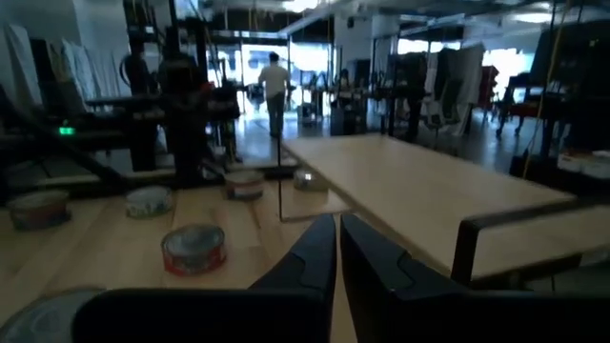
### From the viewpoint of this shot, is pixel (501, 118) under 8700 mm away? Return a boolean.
True

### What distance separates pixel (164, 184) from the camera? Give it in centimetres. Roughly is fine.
70

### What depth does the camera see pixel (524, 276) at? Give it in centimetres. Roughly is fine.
17

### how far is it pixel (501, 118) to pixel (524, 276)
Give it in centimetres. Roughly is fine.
421

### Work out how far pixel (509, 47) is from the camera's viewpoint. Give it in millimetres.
4006

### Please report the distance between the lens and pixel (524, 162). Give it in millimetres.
2170

